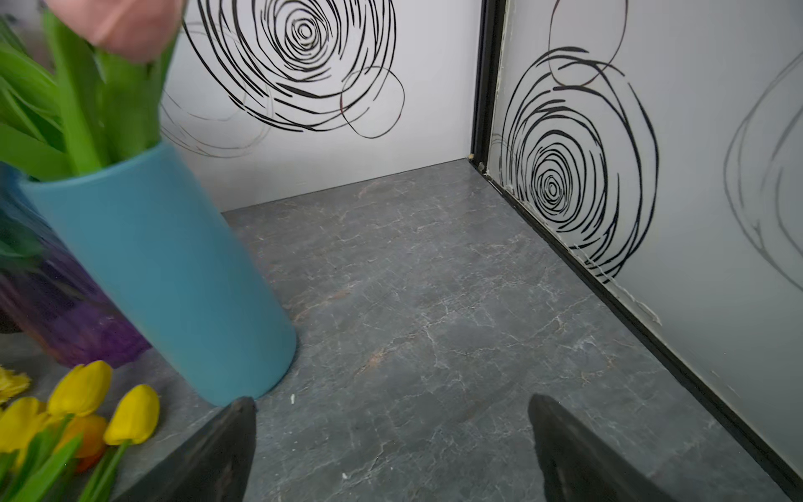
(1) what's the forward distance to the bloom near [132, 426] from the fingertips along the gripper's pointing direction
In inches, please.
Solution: Roughly 4 in
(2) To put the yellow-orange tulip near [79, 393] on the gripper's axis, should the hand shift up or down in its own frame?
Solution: Down
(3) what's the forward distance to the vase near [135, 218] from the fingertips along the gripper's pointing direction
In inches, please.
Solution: Roughly 3 in
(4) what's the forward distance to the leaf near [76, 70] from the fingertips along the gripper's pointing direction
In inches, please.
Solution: Roughly 3 in
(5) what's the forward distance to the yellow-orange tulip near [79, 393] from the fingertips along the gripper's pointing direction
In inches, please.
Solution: Roughly 4 in
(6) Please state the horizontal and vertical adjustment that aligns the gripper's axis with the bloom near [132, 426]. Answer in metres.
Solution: 0.23 m left, 0.15 m down
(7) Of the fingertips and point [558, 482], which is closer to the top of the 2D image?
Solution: The fingertips
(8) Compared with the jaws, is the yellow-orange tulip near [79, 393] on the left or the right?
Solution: Left
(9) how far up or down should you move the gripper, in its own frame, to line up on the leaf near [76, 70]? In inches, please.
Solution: 4 in up
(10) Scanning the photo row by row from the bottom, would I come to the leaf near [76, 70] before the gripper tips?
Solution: No
